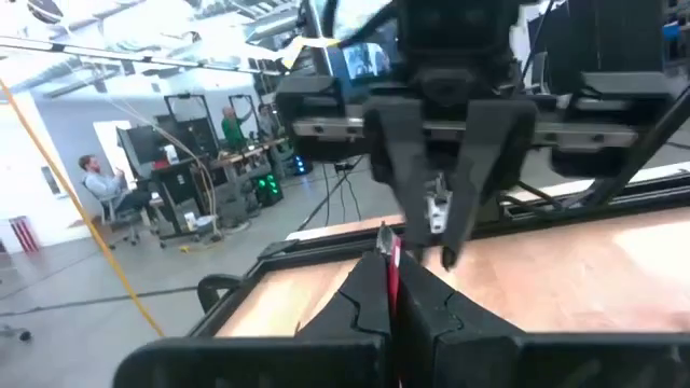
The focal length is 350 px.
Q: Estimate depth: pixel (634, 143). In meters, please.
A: 0.167 meters
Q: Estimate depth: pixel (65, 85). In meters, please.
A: 4.809 meters
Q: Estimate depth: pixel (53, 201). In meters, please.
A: 5.285 meters
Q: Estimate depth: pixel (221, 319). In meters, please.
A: 0.452 meters
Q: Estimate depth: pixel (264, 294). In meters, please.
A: 0.506 meters
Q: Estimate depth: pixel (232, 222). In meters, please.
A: 4.339 meters
